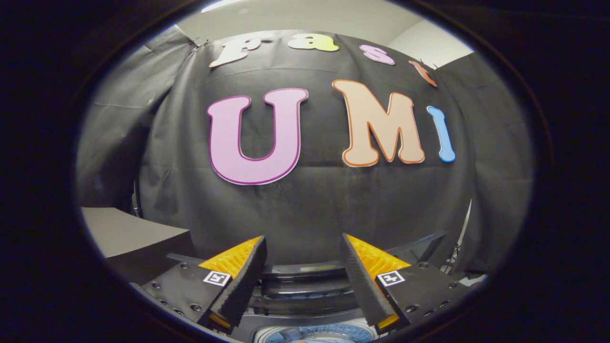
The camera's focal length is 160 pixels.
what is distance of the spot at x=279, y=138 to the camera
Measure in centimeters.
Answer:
38.6 centimeters.
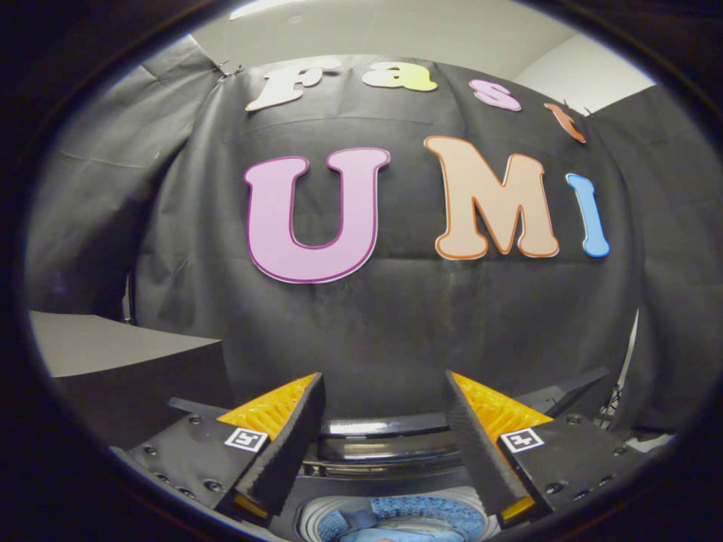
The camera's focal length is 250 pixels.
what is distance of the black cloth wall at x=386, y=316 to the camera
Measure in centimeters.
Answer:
43.8 centimeters.
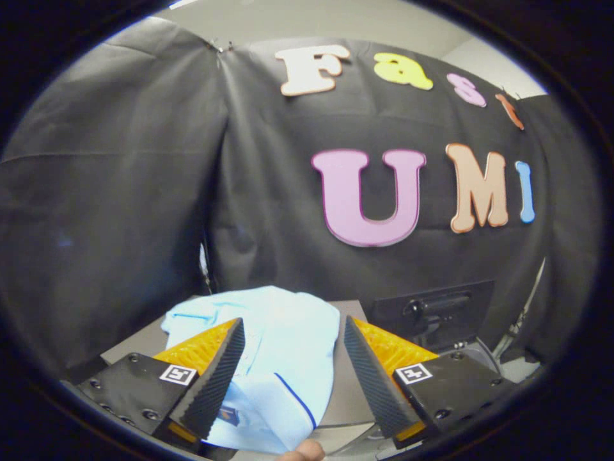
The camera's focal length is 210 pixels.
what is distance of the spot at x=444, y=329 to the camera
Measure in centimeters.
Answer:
37.9 centimeters.
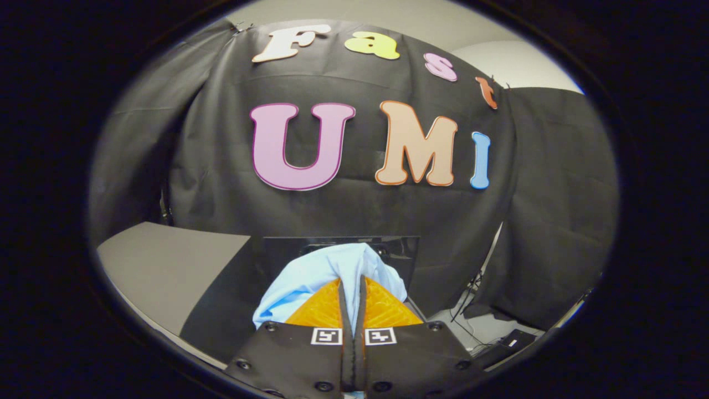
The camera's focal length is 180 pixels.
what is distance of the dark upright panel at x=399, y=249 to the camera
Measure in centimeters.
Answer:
40.6 centimeters.
